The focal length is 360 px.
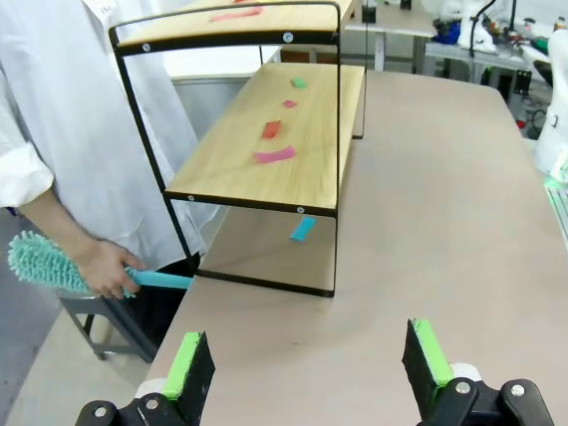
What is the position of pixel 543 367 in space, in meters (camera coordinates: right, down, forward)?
(0.338, 0.197, 0.352)

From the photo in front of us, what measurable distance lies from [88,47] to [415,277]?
606 mm

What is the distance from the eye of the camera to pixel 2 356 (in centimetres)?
126.8

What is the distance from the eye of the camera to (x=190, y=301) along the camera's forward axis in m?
0.484

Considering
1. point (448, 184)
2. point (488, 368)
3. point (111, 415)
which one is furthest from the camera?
point (448, 184)

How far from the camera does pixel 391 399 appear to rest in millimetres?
362

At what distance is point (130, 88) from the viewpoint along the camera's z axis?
0.327 metres

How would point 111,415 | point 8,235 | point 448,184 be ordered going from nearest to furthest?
point 111,415, point 448,184, point 8,235

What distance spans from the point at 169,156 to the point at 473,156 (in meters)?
0.623

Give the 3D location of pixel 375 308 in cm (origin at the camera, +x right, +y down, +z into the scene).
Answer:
(12.0, 12.4, 45.3)

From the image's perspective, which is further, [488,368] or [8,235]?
[8,235]

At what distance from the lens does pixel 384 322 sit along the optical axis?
437mm

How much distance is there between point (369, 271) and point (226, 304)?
0.204 metres

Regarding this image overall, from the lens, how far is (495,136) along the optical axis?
736 mm

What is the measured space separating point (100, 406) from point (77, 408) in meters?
1.472

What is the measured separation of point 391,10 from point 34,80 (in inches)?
79.61

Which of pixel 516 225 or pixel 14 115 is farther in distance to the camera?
pixel 516 225

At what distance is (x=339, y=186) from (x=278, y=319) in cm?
19.2

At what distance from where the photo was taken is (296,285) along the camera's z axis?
1.577ft

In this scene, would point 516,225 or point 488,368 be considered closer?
point 488,368

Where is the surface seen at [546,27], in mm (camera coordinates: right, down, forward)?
(1937, -1404, 1916)

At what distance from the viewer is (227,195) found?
1.287 feet

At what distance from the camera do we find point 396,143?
0.726 metres
